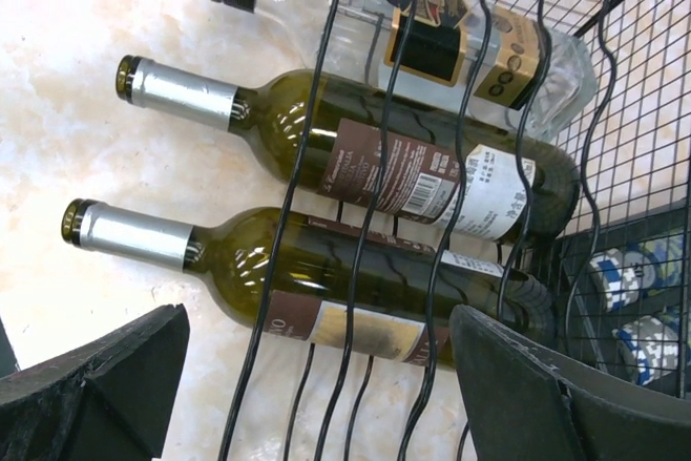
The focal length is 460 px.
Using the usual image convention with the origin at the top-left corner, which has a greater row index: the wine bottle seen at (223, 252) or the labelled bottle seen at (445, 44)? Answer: The wine bottle.
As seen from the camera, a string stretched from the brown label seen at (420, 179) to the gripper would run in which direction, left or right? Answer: Left.
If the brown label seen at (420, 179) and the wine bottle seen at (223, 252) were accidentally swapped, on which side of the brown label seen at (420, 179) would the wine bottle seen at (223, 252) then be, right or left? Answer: Right.
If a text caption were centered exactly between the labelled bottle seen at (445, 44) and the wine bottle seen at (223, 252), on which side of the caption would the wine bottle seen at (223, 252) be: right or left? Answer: Left.
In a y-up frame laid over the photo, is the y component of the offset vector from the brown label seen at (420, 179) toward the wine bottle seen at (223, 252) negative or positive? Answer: Negative.
